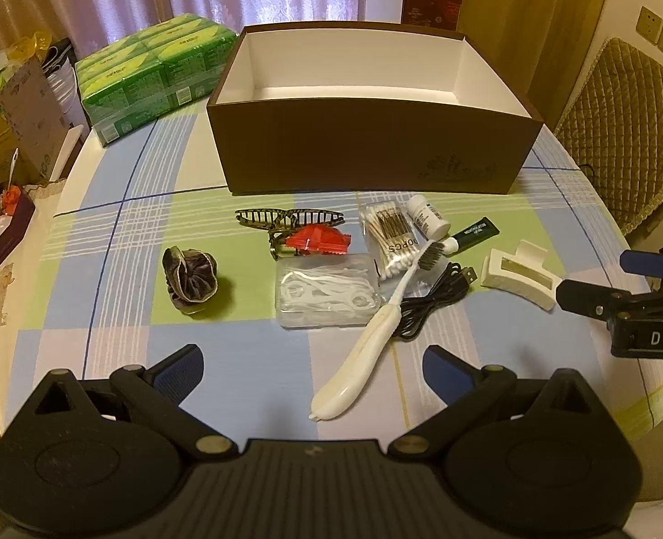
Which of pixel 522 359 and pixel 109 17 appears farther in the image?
pixel 109 17

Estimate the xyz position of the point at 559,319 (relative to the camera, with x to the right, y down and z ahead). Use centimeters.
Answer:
(22.2, 4.9, 27.3)

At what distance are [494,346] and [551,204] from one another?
22.6cm

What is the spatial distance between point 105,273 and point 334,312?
238 mm

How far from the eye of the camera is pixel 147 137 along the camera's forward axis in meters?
0.428

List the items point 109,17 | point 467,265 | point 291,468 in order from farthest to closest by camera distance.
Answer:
point 109,17 → point 467,265 → point 291,468

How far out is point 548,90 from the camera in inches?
26.82

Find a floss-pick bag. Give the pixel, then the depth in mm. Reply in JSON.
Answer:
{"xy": [328, 294], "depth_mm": 274}

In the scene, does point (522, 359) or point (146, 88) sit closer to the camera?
point (522, 359)

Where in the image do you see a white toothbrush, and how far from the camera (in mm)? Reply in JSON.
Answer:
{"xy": [367, 339], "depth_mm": 248}

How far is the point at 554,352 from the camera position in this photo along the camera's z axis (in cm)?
25.5

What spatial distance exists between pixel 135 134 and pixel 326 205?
13.41 inches

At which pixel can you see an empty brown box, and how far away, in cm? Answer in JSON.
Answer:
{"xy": [367, 149], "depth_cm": 30.7}

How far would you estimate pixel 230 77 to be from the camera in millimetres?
314

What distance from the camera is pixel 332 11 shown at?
1.141 metres

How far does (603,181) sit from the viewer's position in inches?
29.57

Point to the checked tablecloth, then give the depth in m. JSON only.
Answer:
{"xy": [118, 258], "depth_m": 0.309}

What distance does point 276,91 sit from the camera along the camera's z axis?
45.3 centimetres

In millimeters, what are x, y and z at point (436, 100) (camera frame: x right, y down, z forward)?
(164, -259, 458)

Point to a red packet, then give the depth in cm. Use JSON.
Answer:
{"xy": [319, 240], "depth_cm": 28.1}

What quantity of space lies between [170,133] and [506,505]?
53.1cm

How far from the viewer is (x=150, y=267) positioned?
310 mm

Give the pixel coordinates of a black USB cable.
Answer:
(435, 294)
